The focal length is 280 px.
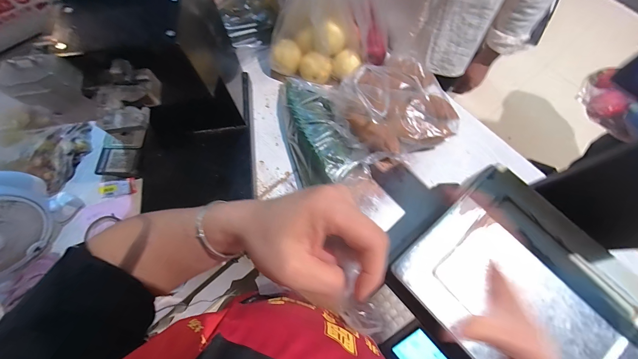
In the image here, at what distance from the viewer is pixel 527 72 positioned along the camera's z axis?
1.641 meters

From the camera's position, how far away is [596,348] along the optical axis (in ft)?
1.361

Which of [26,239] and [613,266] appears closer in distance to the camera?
[613,266]

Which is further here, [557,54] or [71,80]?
[557,54]

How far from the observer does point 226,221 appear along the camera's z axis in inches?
8.58

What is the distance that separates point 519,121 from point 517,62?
0.404m

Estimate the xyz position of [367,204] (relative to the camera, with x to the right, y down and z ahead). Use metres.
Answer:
(0.116, 0.060, 0.659)

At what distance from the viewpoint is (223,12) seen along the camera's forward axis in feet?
2.200

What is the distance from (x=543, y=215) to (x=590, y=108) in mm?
538

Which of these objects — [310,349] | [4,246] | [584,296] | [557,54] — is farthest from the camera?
[557,54]

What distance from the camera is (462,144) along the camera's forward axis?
2.282 feet

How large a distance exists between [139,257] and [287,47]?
60.1 centimetres

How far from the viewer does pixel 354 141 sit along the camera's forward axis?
0.648 metres

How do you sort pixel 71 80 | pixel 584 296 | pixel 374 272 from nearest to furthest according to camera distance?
pixel 374 272 < pixel 71 80 < pixel 584 296

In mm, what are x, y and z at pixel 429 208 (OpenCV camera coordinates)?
(255, 66, 637)

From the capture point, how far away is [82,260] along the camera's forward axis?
254 millimetres

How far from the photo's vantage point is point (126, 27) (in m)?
0.353

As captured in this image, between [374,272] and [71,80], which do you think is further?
[71,80]

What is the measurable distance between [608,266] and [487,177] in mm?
231

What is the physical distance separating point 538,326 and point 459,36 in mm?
619

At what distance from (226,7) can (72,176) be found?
22.22 inches

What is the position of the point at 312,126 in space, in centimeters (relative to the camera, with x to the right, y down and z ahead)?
(-1.4, -12.2, 64.5)

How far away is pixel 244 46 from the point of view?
0.729 m
